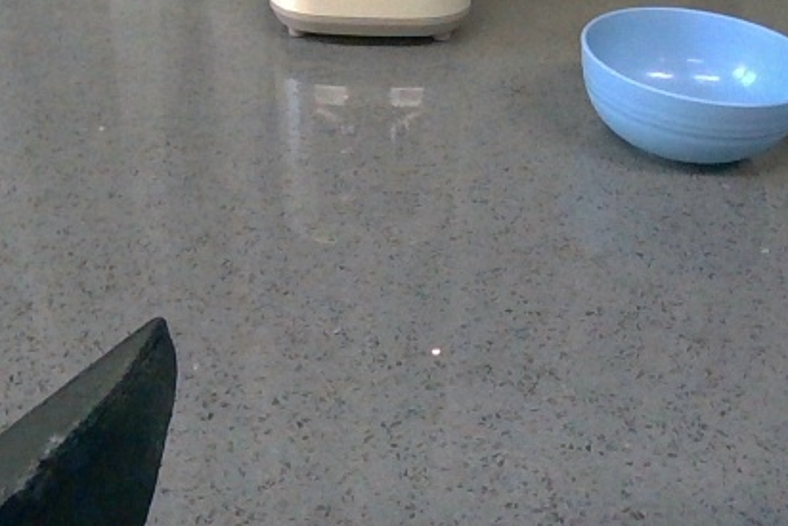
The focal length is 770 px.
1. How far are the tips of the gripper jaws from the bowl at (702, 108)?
12.4 in
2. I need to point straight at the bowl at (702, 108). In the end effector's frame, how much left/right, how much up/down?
right by 5.3 in, then down by 3.4 in
